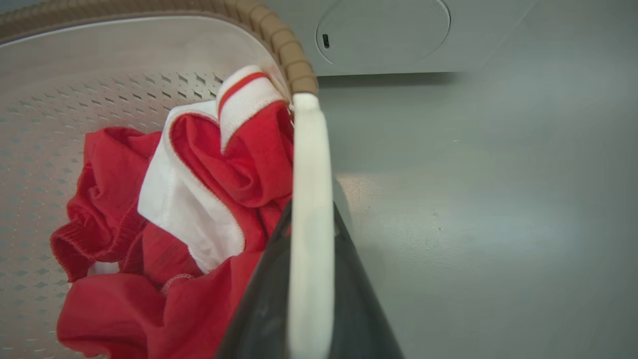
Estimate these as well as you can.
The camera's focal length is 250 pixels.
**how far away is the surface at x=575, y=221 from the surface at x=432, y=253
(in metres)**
Roughly 0.139 m.

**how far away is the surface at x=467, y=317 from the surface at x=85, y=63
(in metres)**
Roughly 0.370 m.

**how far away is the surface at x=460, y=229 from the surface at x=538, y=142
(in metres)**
Roughly 0.117 m.

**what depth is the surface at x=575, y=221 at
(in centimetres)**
Roughly 22.3 cm.

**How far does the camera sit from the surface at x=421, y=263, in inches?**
Roughly 9.1 in.

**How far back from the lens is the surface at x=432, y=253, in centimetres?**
Roughly 23.7 cm.

